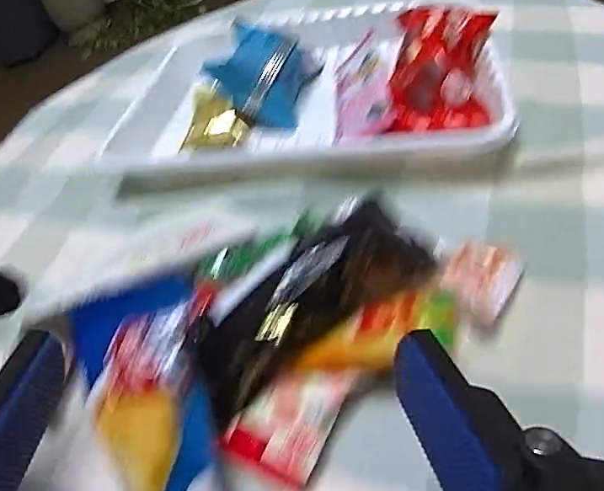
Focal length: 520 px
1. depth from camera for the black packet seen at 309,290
201 mm.
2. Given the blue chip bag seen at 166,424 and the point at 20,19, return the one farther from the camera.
The point at 20,19.
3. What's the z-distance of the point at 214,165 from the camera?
316 mm.
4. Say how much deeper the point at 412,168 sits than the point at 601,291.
90 mm.
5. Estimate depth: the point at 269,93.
363 mm.
